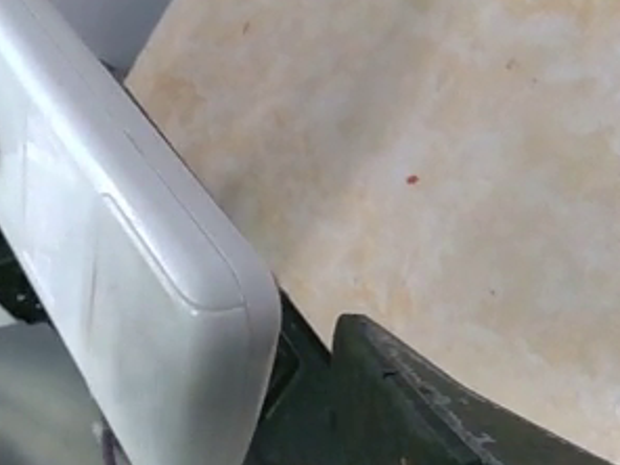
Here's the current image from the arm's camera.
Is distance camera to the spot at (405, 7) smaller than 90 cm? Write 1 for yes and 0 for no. 1
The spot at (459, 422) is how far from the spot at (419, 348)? 32.6 cm
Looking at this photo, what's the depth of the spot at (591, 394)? 36.2 cm
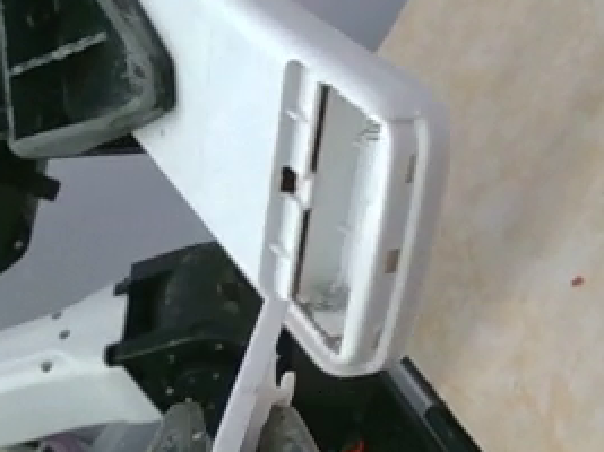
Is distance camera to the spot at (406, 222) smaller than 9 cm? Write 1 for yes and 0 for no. 0
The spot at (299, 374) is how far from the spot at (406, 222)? 37.6 cm
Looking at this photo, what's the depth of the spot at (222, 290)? 48.6 cm
